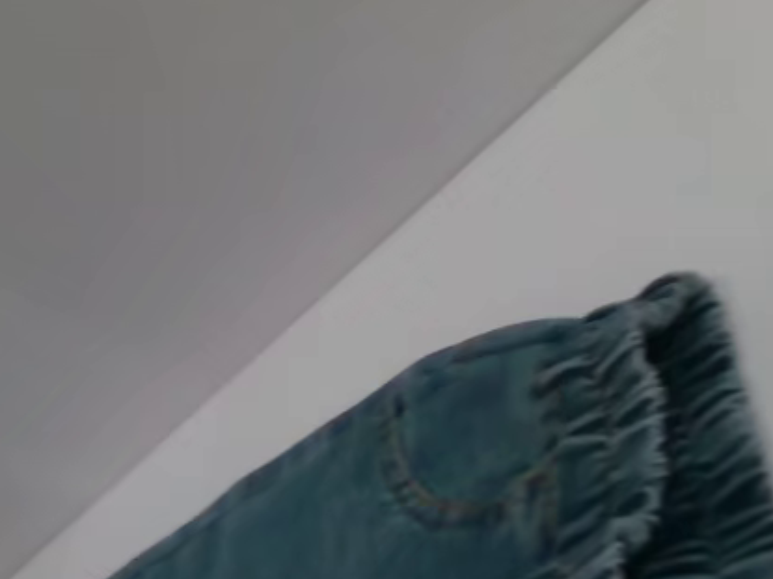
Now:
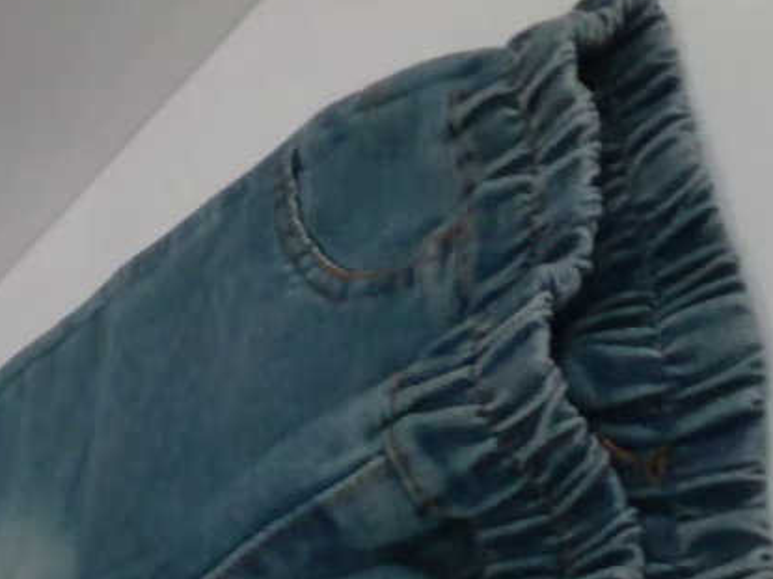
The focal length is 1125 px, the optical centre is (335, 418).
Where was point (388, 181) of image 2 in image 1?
[480, 429]
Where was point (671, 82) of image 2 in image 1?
[726, 361]
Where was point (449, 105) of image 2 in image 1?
[535, 370]
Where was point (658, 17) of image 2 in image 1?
[714, 303]
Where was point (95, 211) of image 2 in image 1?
[210, 425]
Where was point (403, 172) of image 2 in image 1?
[494, 422]
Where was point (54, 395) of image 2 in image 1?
out of view
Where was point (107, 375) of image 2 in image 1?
out of view
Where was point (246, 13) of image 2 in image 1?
[352, 263]
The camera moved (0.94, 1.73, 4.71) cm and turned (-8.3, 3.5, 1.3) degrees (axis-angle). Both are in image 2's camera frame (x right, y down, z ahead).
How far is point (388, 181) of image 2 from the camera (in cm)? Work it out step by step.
In image 1: (480, 429)
Lens distortion: small
With the camera's turn undone = (480, 429) rotated by (8.3, -3.5, -1.3) degrees = (410, 263)
Disparity in y = 263 - 181 = 82 px
Pixels from centre = 263 - 418 = -155 px
Depth = (focal length * move down - pixels from centre * move ahead) / disparity = (1125 * 1.73 - (-155) * 4.71) / 82 = (1946.25 - (-730.05)) / 82 = 2676.3 / 82 = 32.6 cm
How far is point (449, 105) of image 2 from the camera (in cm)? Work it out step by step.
In image 1: (535, 370)
Lens distortion: small
With the camera's turn undone = (535, 370) rotated by (8.3, -3.5, -1.3) degrees = (464, 202)
Disparity in y = 202 - 105 = 97 px
Pixels from centre = 202 - 418 = -216 px
Depth = (focal length * move down - pixels from centre * move ahead) / disparity = (1125 * 1.73 - (-216) * 4.71) / 97 = (1946.25 - (-1017.36)) / 97 = 2963.61 / 97 = 30.6 cm
